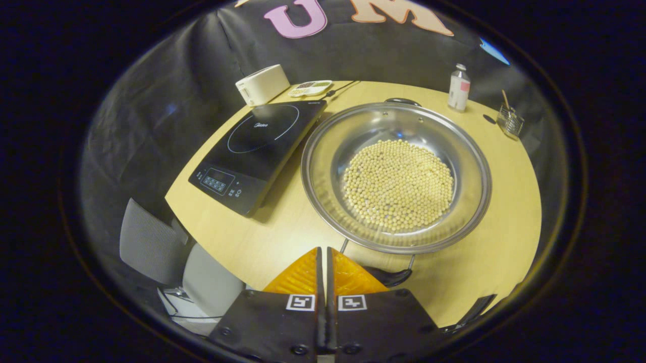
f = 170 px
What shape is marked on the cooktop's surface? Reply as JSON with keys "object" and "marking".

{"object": "cooktop", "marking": "circle"}

Estimate the true distance between the wooden table at pixel (262, 242) and the spot at pixel (262, 84). A rough figure will do.

The segment joining the wooden table at pixel (262, 242) and the spot at pixel (262, 84) has a length of 0.60 metres.

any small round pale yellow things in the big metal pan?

Yes, lots of them.

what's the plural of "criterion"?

Criteria

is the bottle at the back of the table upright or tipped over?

The bottle is standing upright.

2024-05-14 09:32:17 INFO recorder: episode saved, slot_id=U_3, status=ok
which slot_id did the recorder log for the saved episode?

The logged slot_id is U_3.

